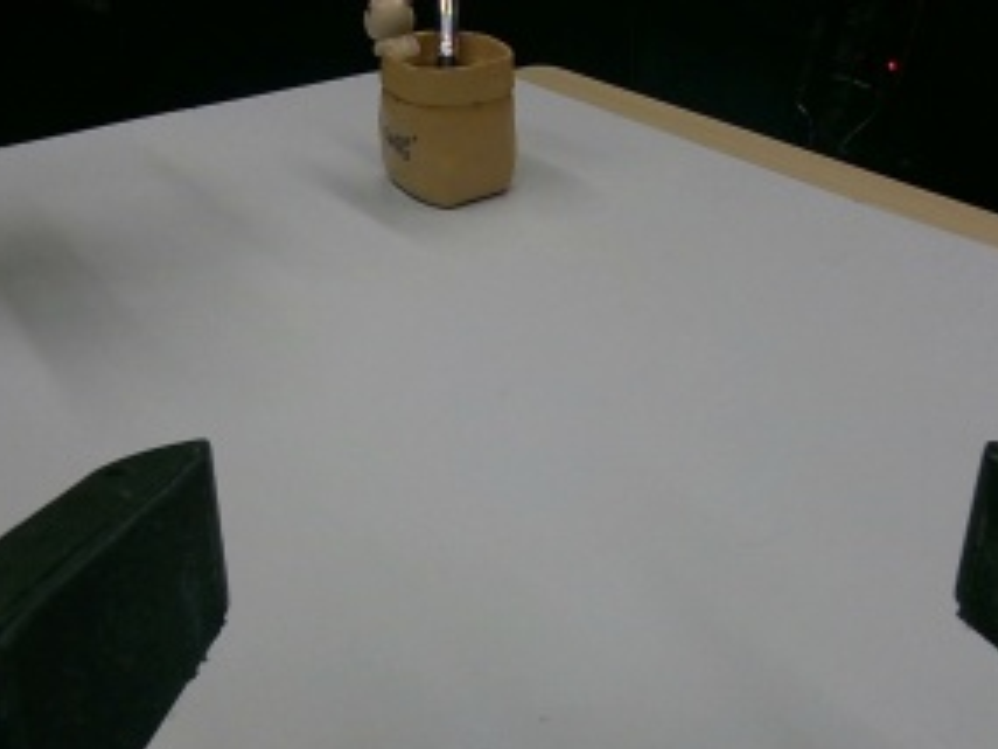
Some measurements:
the distant cup aperture needed ... 7.4 cm.
